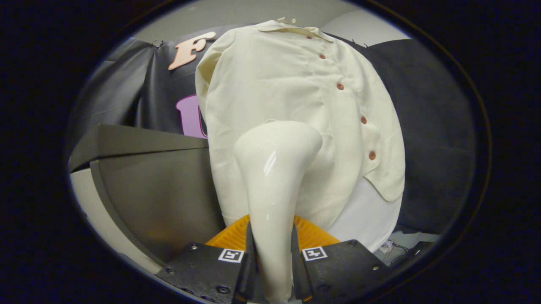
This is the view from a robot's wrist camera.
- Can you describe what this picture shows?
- A fisheye view shows a gripper holding a glossy white flared object in front of a cream shirt with brown buttons, with a dark panel and decorative letters to the left.
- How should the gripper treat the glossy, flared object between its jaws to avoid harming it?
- Hold it gently but securely
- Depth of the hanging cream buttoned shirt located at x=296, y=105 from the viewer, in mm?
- 188 millimeters
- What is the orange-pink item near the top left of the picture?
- A letter F
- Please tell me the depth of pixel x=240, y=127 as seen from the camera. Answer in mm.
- 178 millimeters
